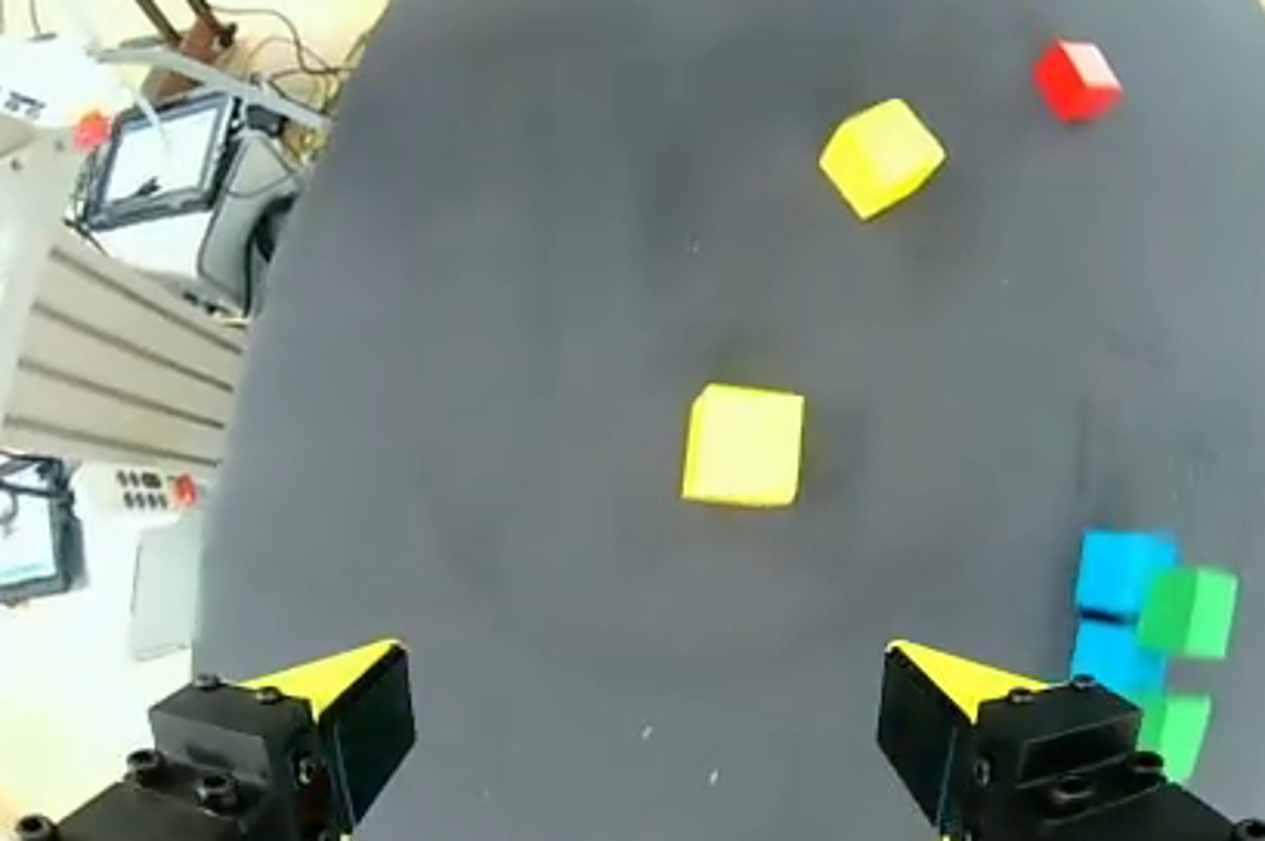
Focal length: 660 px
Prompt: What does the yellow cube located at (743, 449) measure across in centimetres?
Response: Edge to edge, the yellow cube located at (743, 449) spans 3.3 centimeters.

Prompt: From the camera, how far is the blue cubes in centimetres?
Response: The depth at the blue cubes is 20.0 centimeters.

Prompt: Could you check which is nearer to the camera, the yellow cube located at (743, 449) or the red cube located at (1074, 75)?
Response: Between the yellow cube located at (743, 449) and the red cube located at (1074, 75), the one closer to the camera is the yellow cube.

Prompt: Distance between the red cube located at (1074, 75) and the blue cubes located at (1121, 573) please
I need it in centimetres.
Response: The blue cubes lie at a distance from the red cube located at (1074, 75) of about 22.7 centimeters.

